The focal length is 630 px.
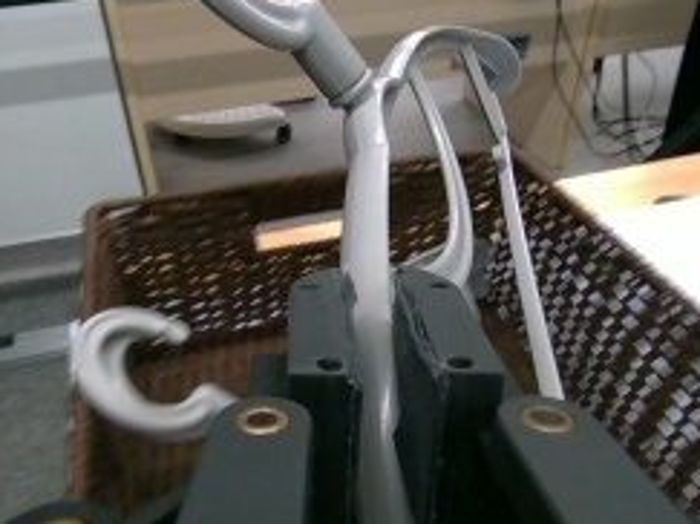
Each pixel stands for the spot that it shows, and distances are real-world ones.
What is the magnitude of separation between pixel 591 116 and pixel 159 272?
1739 millimetres

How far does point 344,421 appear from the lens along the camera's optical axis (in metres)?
0.08

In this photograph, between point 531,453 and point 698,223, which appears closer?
point 531,453

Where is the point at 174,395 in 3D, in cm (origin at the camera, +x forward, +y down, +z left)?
(37.6, 8.3, 10.9)

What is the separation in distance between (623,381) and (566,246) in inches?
3.08

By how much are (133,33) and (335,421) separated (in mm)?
1403

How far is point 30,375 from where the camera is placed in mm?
1204

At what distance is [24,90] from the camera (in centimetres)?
124.1

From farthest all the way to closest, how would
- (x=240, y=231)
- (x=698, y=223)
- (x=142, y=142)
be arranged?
1. (x=142, y=142)
2. (x=698, y=223)
3. (x=240, y=231)

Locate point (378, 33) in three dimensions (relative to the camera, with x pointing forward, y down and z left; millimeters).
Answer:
(1486, -533, -63)

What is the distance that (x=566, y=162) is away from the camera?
6.252 feet

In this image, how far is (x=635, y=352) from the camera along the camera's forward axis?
0.31 m

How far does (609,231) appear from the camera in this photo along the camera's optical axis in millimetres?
322

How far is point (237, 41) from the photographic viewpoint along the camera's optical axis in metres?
1.39

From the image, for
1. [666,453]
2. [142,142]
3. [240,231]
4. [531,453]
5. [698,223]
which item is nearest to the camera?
[531,453]

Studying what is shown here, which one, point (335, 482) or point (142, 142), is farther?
point (142, 142)

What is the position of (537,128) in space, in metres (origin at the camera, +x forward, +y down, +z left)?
(1.905, -0.394, -0.548)

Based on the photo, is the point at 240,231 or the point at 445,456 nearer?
the point at 445,456

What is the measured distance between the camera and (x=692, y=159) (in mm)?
681

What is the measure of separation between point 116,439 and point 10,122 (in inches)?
48.33

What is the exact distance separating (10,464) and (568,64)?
1.60 meters

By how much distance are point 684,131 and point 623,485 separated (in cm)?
171.5

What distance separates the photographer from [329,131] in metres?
2.07
